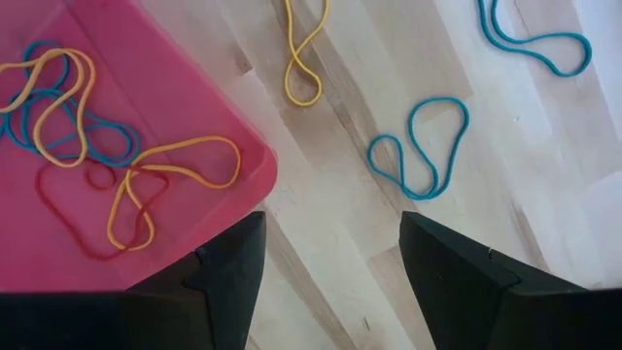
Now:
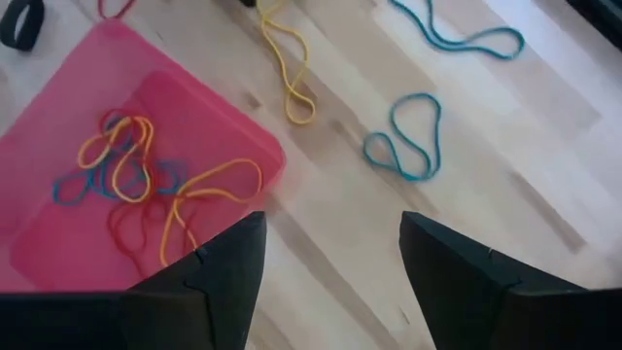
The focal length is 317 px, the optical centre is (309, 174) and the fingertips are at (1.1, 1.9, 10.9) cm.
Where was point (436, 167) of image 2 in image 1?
[441, 188]
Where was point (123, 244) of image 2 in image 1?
[59, 213]
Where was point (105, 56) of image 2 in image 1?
out of view
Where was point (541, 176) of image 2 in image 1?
[542, 215]
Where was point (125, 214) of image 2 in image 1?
[60, 178]
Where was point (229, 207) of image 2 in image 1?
[199, 192]
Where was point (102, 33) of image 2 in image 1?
out of view
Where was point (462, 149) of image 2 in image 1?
[475, 172]
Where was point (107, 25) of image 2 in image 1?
out of view
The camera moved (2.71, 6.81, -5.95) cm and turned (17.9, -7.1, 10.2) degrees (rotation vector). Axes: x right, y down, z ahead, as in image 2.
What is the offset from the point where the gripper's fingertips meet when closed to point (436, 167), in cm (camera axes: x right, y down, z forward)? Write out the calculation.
Match in image 1: (441, 188)
Lens distortion: small
Corrected for the turn = (441, 188) rotated by (-17.9, 7.1, -10.2) degrees = (509, 265)
Parallax in y = 265 - 167 = 98 px
Pixels from centre = 265 - 174 = 91 px
Depth = (focal length * move down - pixels from centre * move ahead) / parallax = (317 * 6.81 - 91 * (-5.95)) / 98 = (2158.77 - (-541.45)) / 98 = 2700.22 / 98 = 27.6 cm
Right of the camera = (x - centre x) * depth / focal length = (436 - 309) * 27.6 / 317 = 11.1 cm
Down from the camera = (y - centre y) * depth / focal length = (167 - 174) * 27.6 / 317 = -0.6 cm
From the fingertips = (right, down, depth) - fingertips = (11.1, -0.6, 27.6) - (1.1, 1.9, 10.9) = (10.0, -2.5, 16.7) cm
Between the fingers? no
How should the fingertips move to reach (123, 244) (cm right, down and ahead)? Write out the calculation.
Match in image 1: (59, 213)
Lens distortion: small
Corrected for the turn = (59, 213) rotated by (-17.9, 7.1, -10.2) degrees = (114, 356)
Parallax in y = 356 - 244 = 112 px
Pixels from centre = 356 - 174 = 182 px
Depth = (focal length * move down - pixels from centre * move ahead) / parallax = (317 * 6.81 - 182 * (-5.95)) / 112 = (2158.77 - (-1082.9)) / 112 = 3241.67 / 112 = 28.9 cm
Right of the camera ≈ -17.1 cm
Down from the camera ≈ 6.5 cm
From the fingertips = (right, down, depth) - fingertips = (-17.1, 6.5, 28.9) - (1.1, 1.9, 10.9) = (-18.2, 4.6, 18.0) cm
Between the fingers? no
